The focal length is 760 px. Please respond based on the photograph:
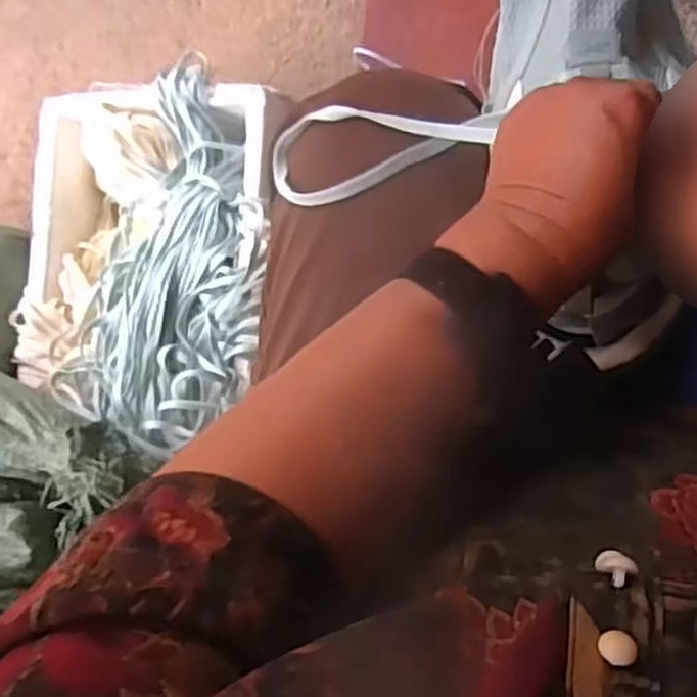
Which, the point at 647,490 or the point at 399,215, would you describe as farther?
the point at 399,215

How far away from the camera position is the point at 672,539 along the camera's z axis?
29.7cm

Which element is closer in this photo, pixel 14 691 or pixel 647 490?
pixel 14 691

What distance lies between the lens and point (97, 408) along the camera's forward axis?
79.4 centimetres

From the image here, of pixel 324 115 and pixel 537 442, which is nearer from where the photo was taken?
pixel 537 442

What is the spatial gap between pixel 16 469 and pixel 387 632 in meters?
0.631

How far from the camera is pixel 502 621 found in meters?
0.218

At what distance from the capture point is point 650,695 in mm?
190

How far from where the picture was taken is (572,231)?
309mm

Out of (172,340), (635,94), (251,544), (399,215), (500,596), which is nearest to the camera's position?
(500,596)

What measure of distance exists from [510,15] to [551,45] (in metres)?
0.040

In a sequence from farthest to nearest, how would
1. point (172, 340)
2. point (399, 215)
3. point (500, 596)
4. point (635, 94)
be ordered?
point (172, 340), point (399, 215), point (635, 94), point (500, 596)

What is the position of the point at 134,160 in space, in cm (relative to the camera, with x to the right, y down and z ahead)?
(-20.2, -18.4, 82.2)

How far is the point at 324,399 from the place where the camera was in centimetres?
29.9

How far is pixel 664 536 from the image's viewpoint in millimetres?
299

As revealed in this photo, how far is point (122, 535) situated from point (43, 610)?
3.4 centimetres

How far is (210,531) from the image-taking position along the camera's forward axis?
0.268m

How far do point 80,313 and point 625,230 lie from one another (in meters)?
0.648

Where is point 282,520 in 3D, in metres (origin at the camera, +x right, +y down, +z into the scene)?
(-0.021, 0.062, 0.279)

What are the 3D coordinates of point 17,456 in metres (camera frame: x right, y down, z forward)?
(-0.283, 0.098, 0.746)

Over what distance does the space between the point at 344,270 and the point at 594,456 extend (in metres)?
0.171

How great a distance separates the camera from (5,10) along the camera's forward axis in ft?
3.802

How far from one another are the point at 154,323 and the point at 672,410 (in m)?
0.517
